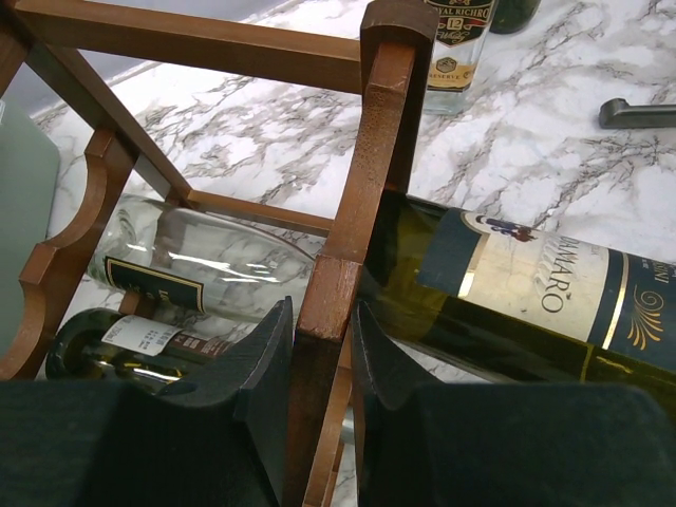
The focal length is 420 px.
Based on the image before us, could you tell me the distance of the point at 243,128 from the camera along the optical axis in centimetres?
47.0

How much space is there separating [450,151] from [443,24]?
131mm

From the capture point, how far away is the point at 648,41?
473mm

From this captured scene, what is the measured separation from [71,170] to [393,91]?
45.3 centimetres

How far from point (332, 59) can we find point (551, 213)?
0.320 meters

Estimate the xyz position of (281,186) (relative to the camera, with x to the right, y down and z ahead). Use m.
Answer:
(-0.064, -0.077, 0.441)

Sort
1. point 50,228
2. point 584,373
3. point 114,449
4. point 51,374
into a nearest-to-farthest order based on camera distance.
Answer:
point 114,449 < point 584,373 < point 51,374 < point 50,228

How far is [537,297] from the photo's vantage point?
158 mm

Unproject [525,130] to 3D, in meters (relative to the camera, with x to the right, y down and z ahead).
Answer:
(0.199, -0.138, 0.445)

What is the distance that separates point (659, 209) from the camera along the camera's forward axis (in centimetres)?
40.5

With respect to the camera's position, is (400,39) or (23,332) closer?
(400,39)

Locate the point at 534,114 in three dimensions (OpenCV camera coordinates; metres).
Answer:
(0.212, -0.158, 0.451)

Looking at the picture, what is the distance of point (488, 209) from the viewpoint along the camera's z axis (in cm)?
41.7

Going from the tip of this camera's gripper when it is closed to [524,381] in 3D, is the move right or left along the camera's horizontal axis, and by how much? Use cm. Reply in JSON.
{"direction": "right", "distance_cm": 8.2}

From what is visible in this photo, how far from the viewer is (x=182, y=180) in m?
0.376

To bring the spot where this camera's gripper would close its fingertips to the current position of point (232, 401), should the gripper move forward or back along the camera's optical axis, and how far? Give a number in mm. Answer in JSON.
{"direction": "back", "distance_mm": 84}

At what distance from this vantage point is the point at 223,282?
12.56 inches

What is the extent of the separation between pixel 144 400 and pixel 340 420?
21.2cm

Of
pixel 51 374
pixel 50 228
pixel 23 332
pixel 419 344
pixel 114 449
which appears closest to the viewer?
pixel 114 449

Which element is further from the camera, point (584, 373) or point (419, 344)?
point (419, 344)

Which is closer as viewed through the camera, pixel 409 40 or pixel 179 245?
pixel 409 40

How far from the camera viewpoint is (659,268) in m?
0.159

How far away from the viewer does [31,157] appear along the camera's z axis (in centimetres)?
41.4

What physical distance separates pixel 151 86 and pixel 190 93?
54 mm

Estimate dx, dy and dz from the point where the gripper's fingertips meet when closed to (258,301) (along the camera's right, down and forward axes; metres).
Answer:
(-0.058, 0.015, 0.173)

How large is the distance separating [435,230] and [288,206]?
275mm

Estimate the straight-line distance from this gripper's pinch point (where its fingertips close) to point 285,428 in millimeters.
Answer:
42
